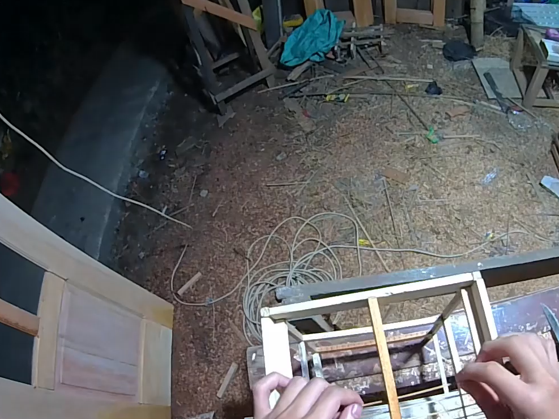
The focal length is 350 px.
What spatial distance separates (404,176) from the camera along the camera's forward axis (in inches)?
56.26

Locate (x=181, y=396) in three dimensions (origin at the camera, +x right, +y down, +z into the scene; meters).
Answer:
(-0.423, 0.711, 1.194)

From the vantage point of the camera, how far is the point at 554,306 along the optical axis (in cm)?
51.5

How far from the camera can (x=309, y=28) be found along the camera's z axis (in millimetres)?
1923

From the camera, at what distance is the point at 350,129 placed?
1.664 m

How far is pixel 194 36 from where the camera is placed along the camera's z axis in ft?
5.785

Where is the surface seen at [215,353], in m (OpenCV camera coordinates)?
(-0.263, 0.536, 1.238)

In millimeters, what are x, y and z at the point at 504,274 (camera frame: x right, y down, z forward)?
(483, 137, 632)

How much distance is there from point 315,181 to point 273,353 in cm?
127.8

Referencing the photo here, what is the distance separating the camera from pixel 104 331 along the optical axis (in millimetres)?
1014

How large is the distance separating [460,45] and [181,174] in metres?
1.825

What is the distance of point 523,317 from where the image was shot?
0.531 meters

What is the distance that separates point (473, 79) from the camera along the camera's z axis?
5.439ft

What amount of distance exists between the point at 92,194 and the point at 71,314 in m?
1.295

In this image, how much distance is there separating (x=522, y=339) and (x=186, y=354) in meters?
1.287

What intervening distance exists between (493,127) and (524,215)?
1.814ft

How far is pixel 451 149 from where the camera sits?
1448 mm
